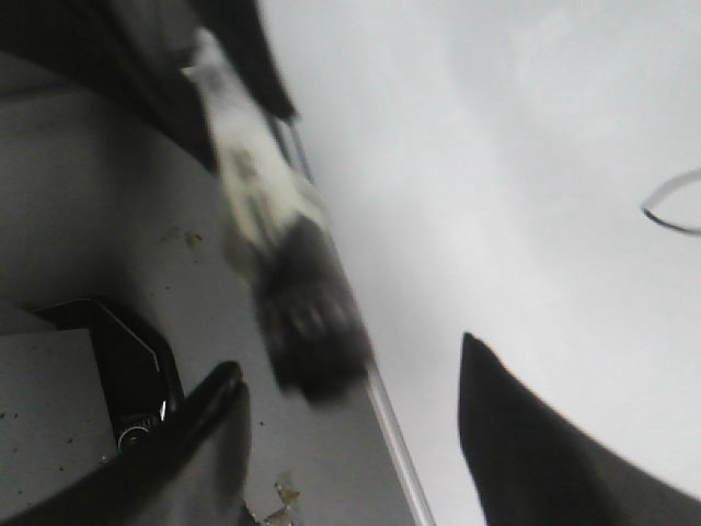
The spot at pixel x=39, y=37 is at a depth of 11.3 centimetres.
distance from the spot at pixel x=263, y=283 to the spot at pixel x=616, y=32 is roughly 28.4 centimetres
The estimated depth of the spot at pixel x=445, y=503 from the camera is 36.1 centimetres.
